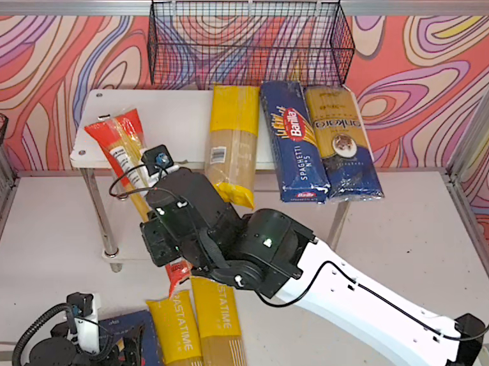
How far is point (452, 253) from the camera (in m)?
1.088
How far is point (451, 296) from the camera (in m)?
1.010
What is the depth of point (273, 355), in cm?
91.7
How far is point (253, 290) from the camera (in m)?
0.474
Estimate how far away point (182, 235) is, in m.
0.504
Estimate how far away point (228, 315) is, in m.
0.948
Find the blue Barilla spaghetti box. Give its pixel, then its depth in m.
(303, 177), 0.691 m
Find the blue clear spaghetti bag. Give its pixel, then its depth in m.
(352, 175), 0.706 m
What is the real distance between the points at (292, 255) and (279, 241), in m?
0.018
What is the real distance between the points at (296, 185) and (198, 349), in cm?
39.9
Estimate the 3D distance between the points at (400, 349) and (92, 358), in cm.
43.0
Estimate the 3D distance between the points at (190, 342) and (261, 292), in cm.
44.8
